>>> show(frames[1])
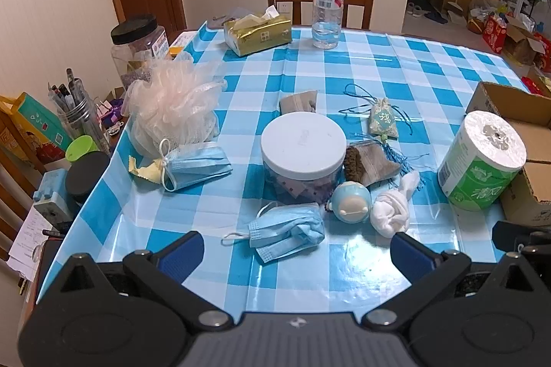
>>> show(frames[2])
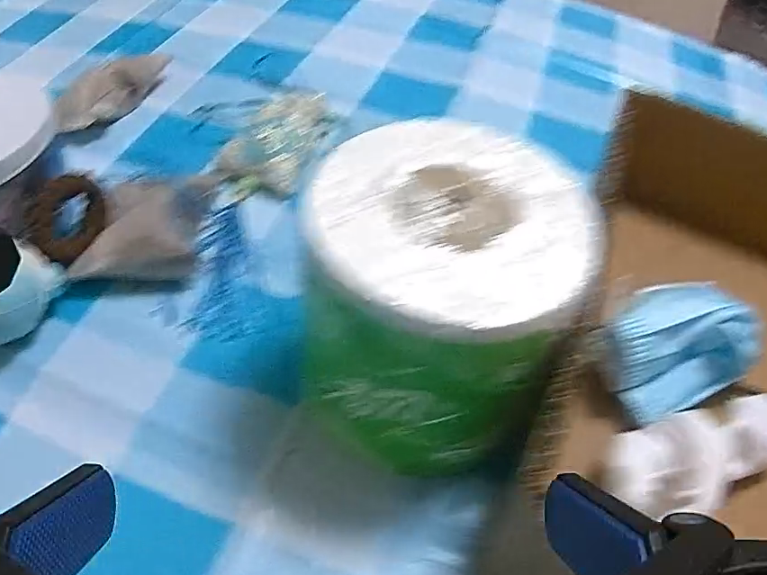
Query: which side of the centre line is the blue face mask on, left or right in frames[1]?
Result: left
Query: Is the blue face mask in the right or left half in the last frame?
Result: right
